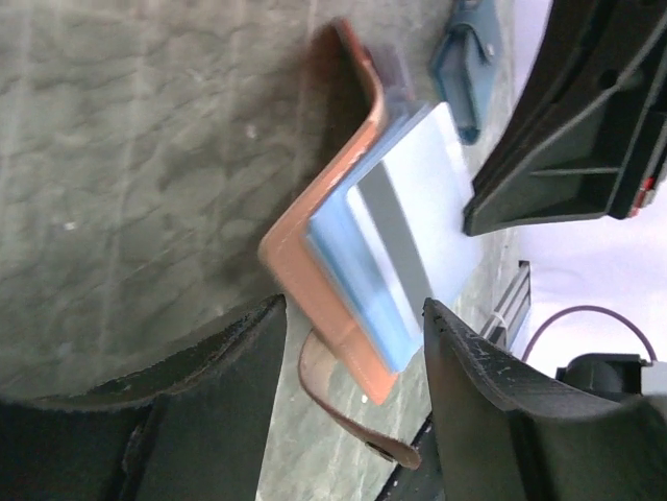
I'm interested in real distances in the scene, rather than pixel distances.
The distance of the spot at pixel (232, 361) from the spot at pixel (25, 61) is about 88 mm.
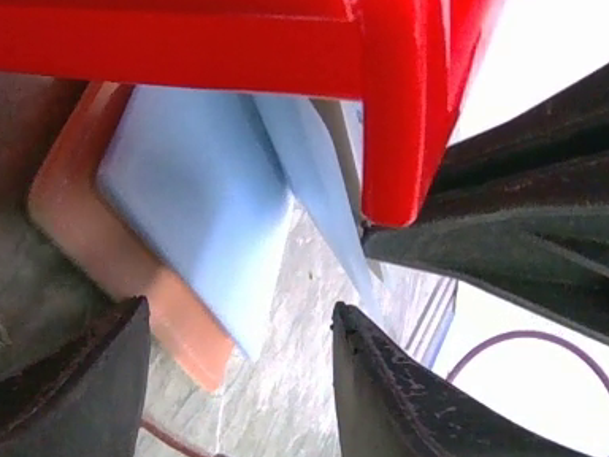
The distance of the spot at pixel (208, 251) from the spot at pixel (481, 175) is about 69 mm.
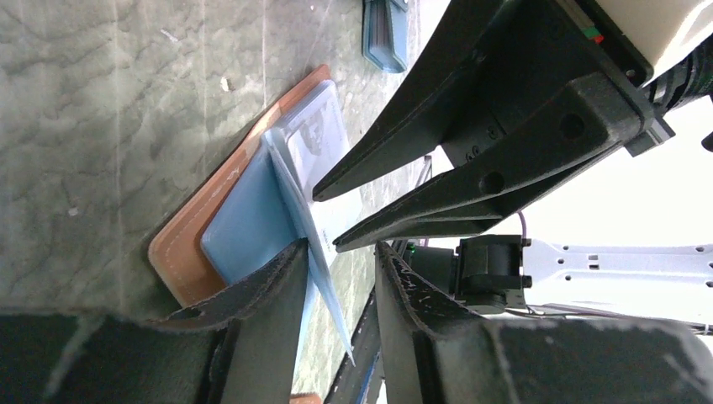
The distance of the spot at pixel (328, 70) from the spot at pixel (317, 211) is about 97 mm.
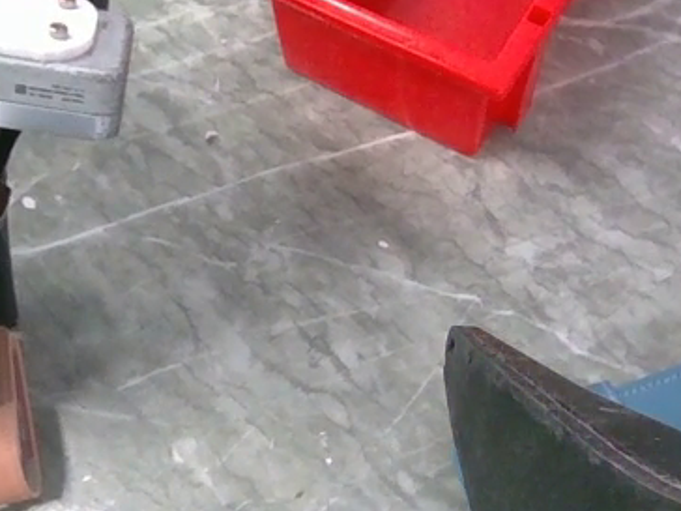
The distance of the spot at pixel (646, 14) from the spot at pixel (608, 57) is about 29 mm.
